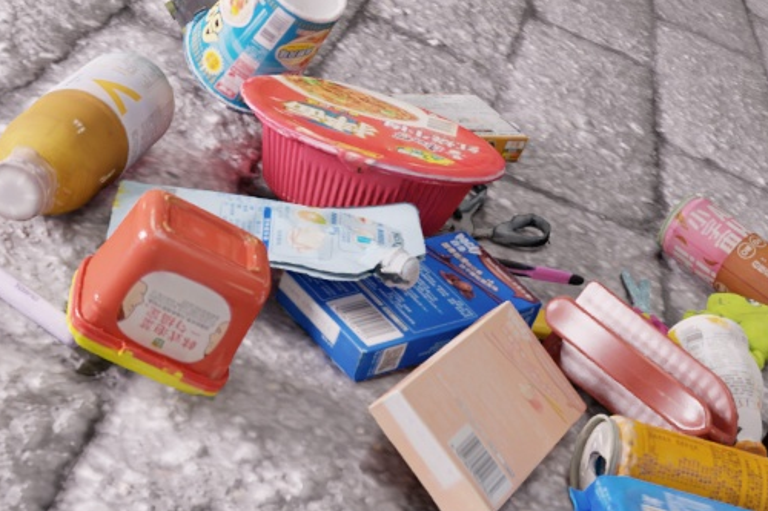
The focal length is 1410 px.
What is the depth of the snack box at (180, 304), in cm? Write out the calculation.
Opposite edges: (82, 260), (243, 341)
Actual span: about 9.5 cm
Span in pixels = sqrt((243 - 82)^2 + (341 - 260)^2) = 180 px
Depth = focal length * actual span / span in pixels = 1410 * 9.5 / 180 = 74.4 cm
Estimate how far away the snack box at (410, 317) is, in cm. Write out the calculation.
Opposite edges: (275, 292), (540, 305)
Actual span: about 16.9 cm
Span in pixels = sqrt((540 - 275)^2 + (305 - 292)^2) = 265 px
Depth = focal length * actual span / span in pixels = 1410 * 16.9 / 265 = 89.9 cm
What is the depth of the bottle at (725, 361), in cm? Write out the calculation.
Opposite edges: (681, 318), (760, 443)
Actual span: about 9.8 cm
Span in pixels = sqrt((760 - 681)^2 + (443 - 318)^2) = 148 px
Depth = focal length * actual span / span in pixels = 1410 * 9.8 / 148 = 93.4 cm
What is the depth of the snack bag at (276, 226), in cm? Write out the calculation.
Opposite edges: (111, 213), (427, 248)
Actual span: about 19.4 cm
Span in pixels = sqrt((427 - 111)^2 + (248 - 213)^2) = 318 px
Depth = focal length * actual span / span in pixels = 1410 * 19.4 / 318 = 86.0 cm
